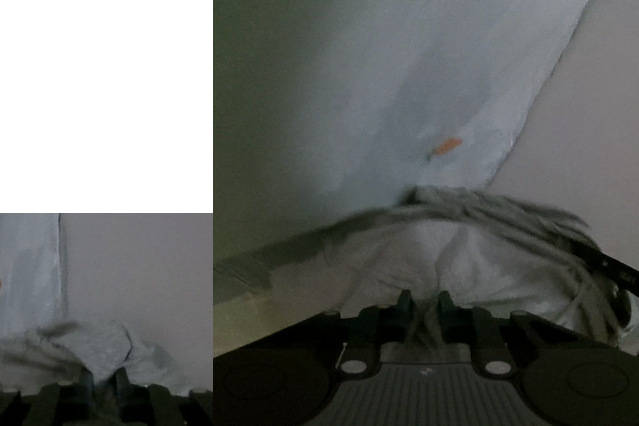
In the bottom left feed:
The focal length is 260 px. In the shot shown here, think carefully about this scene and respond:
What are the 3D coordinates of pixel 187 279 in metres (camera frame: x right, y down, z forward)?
(0.067, -0.033, 0.203)

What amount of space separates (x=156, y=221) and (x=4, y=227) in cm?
21.4

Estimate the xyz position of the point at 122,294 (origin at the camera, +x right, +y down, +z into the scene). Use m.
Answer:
(0.018, -0.027, 0.276)

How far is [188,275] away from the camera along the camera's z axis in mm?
200

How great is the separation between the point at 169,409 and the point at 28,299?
0.34 metres

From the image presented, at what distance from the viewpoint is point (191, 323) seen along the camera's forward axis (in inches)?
8.30

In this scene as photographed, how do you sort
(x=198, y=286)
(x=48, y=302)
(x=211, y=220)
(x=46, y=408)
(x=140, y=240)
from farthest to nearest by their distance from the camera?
(x=48, y=302) > (x=140, y=240) > (x=198, y=286) > (x=211, y=220) > (x=46, y=408)

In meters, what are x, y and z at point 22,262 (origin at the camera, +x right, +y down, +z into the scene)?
(-0.122, -0.082, 0.349)

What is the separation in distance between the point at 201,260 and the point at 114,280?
0.376 ft

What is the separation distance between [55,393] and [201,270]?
15.0 centimetres

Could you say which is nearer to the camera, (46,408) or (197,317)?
(46,408)

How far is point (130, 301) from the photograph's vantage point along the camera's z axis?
0.27m

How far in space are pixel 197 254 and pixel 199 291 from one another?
0.03 metres

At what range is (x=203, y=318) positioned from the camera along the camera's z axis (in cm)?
19.9

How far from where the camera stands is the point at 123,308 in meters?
0.28

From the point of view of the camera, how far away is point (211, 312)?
191 mm

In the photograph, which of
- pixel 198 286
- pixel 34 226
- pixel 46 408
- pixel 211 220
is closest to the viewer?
pixel 46 408

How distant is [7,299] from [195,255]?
27.8cm

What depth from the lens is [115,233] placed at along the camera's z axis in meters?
0.26

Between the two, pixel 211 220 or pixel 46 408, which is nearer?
pixel 46 408

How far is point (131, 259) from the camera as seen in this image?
250mm

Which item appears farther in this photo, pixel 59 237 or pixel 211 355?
pixel 59 237

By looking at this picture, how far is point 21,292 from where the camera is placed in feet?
1.21
